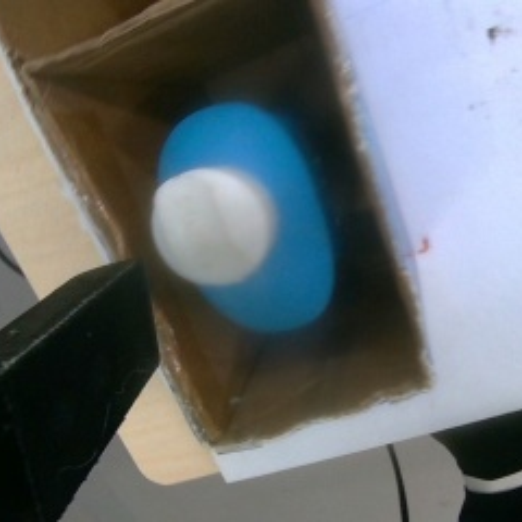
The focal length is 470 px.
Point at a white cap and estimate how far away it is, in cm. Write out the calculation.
Location: (216, 216)
Endpoints: (153, 226), (275, 226)
Span in pixels = 275 − 153 = 122 px
Real span ≈ 3.3 cm
Distance from the camera = focal length × real span / span in pixels = 470 × 3.3 / 122 = 12.7 cm
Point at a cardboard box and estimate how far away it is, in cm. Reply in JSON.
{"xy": [122, 61], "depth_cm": 17.5}
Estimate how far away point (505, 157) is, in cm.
29.8
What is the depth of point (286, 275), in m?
0.156
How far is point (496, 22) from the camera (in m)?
0.275
